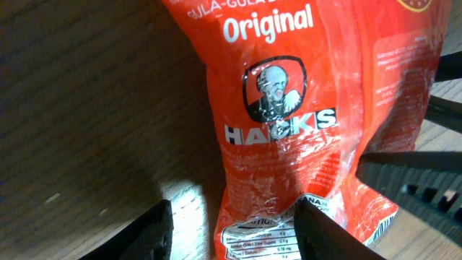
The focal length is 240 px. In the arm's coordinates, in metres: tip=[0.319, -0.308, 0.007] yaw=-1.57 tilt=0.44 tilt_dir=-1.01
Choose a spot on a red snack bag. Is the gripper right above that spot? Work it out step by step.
Red snack bag: at (321, 65)
Where the gripper would land: (230, 213)
Error right in the picture ≈ 0.019 m
Error up in the picture ≈ 0.058 m
Picture right, in the arm's axes = (cos(yaw), sin(yaw)) = (cos(-1.57), sin(-1.57)) = (0.001, -1.000)
Picture up, in the arm's axes = (-sin(yaw), cos(yaw)) = (1.000, 0.001)
Move = error right × picture right + error up × picture up = 0.019 × (0.001, -1.000) + 0.058 × (1.000, 0.001) = (0.058, -0.019) m
New position = tip + move = (0.319, -0.308) + (0.058, -0.019) = (0.377, -0.327) m
Distance to move = √(0.058² + (-0.019)²) = 0.061 m
Lined up (within 0.02 m)? 0.061 ≥ 0.02, so no
